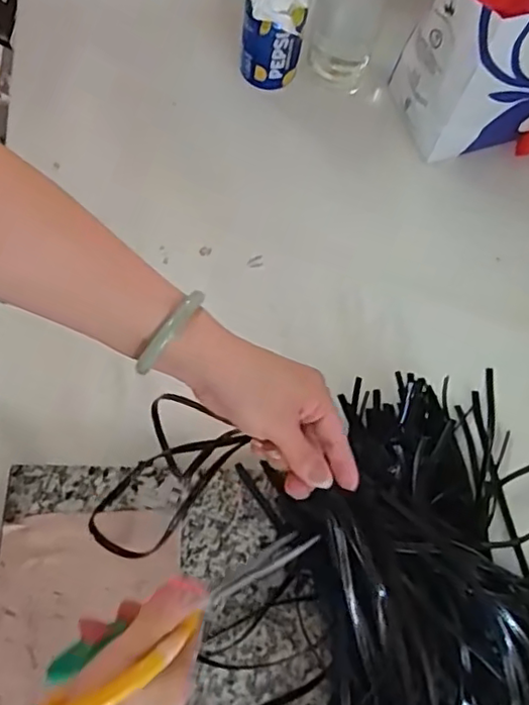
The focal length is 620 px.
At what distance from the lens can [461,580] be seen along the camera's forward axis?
1.704 feet

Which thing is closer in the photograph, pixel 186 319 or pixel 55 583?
pixel 186 319

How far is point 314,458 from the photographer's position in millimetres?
435

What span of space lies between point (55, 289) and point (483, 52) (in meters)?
0.421

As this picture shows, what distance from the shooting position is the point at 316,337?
0.595 meters

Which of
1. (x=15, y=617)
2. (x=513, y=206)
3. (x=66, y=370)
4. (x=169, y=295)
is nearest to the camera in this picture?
(x=169, y=295)

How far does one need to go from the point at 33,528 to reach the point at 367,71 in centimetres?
62.4

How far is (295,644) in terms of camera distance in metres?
0.530

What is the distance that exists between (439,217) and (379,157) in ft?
0.329

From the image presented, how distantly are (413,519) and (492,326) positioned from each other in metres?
0.235

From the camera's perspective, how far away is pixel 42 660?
1.675 ft

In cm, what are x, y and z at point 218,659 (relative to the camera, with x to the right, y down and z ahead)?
(-3.8, 24.2, 51.7)

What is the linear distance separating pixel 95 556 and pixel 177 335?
236mm

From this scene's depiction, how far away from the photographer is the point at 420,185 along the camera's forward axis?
2.279 ft

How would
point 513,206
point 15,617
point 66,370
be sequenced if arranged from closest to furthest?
point 15,617
point 66,370
point 513,206

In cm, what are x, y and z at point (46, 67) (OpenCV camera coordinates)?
(-27.2, -35.9, 73.6)

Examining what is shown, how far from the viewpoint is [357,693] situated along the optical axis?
504 millimetres

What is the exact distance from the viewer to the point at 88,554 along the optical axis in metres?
0.532

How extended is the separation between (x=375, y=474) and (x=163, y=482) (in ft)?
0.610

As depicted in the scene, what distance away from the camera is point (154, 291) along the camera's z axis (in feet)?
1.308

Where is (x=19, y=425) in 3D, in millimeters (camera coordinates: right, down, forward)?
(-230, 65, 581)

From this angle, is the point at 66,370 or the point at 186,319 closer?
the point at 186,319

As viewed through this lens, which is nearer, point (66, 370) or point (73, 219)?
point (73, 219)
